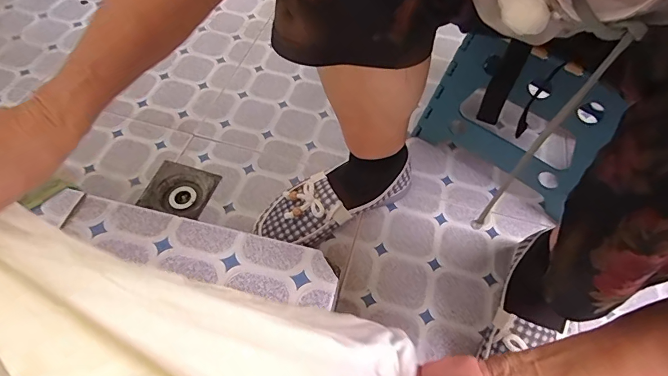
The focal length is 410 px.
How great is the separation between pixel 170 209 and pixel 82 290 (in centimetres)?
29.6

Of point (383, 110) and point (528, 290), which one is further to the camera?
point (528, 290)

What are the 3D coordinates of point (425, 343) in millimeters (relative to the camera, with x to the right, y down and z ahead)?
(111, 188, 496)

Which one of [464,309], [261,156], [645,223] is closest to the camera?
[645,223]

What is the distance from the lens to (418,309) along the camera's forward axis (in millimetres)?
519

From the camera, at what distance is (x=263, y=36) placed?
32.31 inches

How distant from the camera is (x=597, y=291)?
10.36 inches

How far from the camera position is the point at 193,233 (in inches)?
17.28

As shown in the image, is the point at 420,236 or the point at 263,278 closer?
the point at 263,278

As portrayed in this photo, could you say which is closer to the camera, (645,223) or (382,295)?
(645,223)

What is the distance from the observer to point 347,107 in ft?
1.279

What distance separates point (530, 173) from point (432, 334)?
27.8 centimetres

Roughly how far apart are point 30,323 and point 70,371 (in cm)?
4.8

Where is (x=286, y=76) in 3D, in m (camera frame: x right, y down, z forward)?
(-0.087, -0.206, 0.757)

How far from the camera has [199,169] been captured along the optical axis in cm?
63.0

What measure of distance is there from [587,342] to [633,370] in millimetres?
31

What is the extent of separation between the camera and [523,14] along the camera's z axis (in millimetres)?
222

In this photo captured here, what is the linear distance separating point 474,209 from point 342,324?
34.0 cm

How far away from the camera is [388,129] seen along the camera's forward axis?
422 mm

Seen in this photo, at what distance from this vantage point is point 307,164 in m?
0.644

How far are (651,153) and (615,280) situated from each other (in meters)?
0.081

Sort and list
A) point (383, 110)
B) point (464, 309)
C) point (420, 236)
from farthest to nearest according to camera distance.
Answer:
point (420, 236)
point (464, 309)
point (383, 110)

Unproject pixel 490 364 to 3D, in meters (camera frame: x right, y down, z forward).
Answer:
(0.118, 0.132, 0.306)
